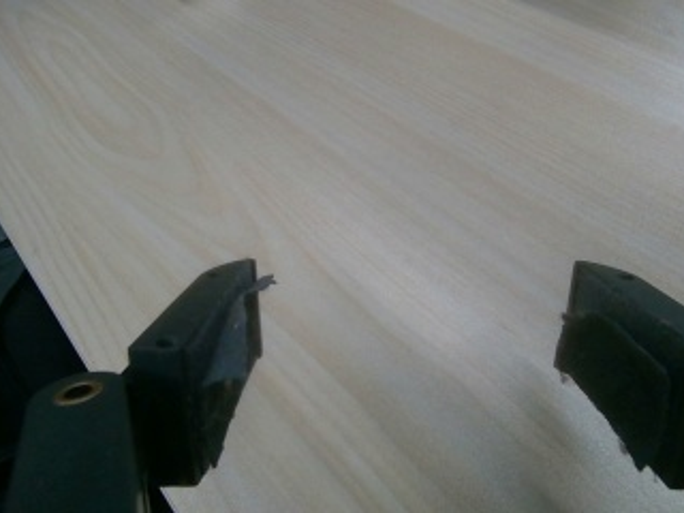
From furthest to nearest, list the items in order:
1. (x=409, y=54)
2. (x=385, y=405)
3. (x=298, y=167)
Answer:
(x=409, y=54)
(x=298, y=167)
(x=385, y=405)

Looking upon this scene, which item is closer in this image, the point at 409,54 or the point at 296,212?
the point at 296,212

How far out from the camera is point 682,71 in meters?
0.16

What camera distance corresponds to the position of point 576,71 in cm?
17.3

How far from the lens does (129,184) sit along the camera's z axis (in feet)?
0.62

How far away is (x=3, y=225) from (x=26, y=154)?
3.8 cm

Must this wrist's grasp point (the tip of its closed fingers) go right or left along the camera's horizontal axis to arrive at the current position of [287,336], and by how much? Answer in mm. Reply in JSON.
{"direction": "left", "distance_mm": 32}

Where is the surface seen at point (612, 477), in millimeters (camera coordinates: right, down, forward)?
(64, 53, 106)

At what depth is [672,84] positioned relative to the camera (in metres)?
0.16

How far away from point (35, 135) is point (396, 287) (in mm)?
182

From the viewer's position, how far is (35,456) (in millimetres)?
53

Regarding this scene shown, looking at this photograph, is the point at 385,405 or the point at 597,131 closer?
the point at 385,405

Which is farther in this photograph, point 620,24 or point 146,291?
point 620,24

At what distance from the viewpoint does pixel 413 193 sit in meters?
0.16

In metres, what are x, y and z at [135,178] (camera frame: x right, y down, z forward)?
(-0.082, -0.031, 0.189)

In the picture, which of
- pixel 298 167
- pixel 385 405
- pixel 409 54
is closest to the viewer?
pixel 385 405

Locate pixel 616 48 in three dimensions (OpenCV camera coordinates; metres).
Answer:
(0.108, -0.082, 0.175)

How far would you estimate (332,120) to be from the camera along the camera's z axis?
185mm

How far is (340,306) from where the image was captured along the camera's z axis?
0.469ft

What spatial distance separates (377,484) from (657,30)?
0.20 m

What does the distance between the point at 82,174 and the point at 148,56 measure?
7.4 cm

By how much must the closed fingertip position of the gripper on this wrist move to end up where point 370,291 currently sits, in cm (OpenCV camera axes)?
(-0.6, 0.4, 3.2)

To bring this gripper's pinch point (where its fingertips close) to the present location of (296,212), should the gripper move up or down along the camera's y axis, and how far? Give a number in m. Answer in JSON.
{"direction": "up", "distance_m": 0.022}

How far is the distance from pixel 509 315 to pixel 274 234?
0.267ft

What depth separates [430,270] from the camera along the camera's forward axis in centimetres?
14.3

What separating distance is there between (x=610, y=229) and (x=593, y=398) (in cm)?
7.1

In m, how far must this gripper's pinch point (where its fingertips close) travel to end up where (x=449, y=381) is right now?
0.03
